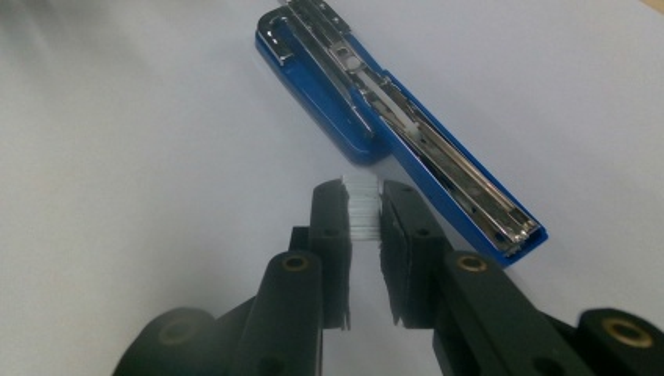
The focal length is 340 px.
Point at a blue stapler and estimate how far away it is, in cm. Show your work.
Location: (376, 121)
Opposite edges: (368, 162), (424, 108)
Size in the image = sqrt((424 - 368)^2 + (162 - 108)^2) = 78 px
Physical size: about 4.1 cm
Distance = focal length * physical size / size in the image = 340 * 4.1 / 78 = 17.9 cm
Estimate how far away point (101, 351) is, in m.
0.15
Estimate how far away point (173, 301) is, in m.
0.16
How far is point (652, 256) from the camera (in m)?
0.17
